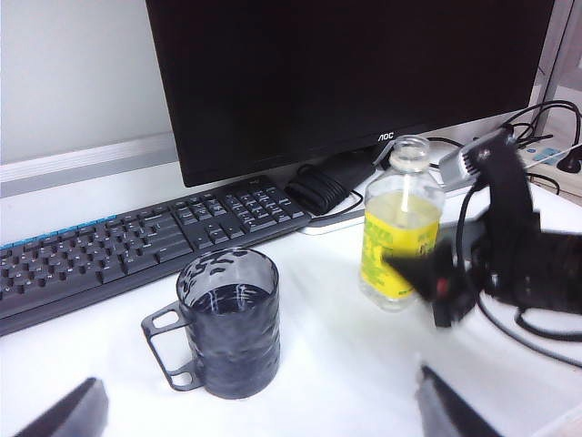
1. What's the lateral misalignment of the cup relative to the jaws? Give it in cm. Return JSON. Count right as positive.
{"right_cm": -5.6}
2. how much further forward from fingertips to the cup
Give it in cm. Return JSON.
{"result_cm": 22.0}
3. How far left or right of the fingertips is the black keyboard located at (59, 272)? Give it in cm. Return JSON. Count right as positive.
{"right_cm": -24.4}
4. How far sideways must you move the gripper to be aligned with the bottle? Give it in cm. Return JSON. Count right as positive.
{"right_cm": 9.8}
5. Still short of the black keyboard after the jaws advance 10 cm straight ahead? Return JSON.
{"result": true}
